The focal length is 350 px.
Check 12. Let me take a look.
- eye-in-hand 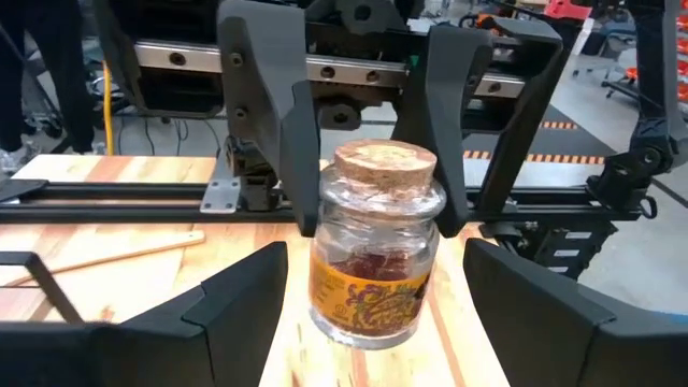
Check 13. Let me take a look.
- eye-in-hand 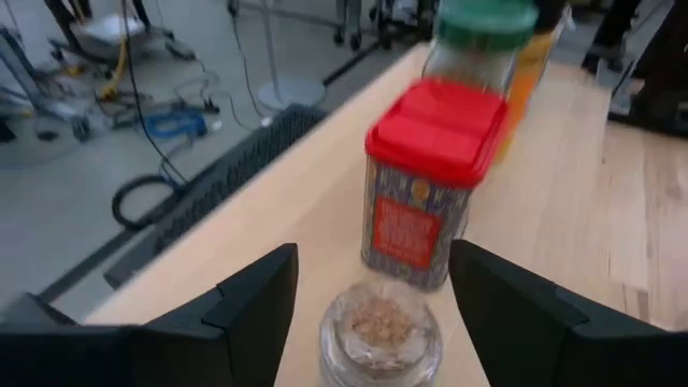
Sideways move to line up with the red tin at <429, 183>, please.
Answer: right by 22 millimeters
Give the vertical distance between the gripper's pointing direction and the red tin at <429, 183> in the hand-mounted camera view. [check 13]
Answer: up by 14 millimeters
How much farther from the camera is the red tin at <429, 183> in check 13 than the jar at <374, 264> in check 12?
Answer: 40 millimeters
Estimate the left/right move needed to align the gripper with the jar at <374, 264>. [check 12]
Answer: left by 2 millimeters
